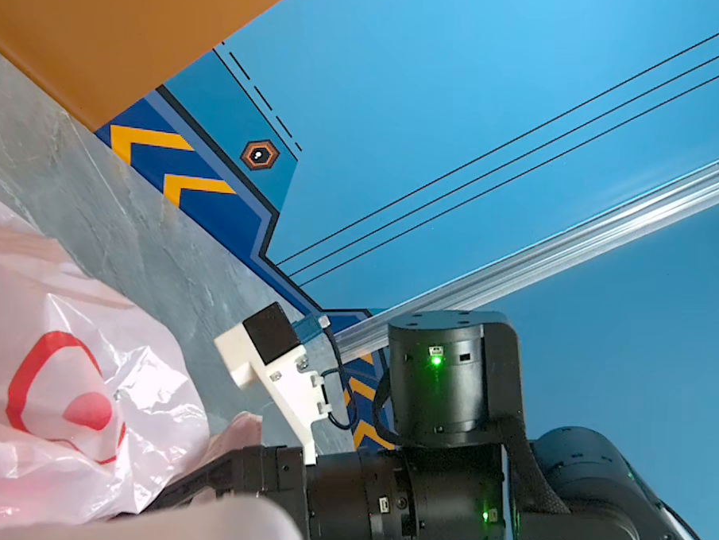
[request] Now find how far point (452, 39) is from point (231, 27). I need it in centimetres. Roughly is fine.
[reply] ~23 cm
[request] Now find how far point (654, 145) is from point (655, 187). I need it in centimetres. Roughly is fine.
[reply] ~10 cm
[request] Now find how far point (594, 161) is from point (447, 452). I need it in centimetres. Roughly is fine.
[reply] ~65 cm
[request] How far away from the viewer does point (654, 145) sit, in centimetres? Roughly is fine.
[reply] ~82 cm
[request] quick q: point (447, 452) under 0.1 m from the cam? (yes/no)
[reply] no
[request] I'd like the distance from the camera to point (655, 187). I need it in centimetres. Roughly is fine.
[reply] ~90 cm
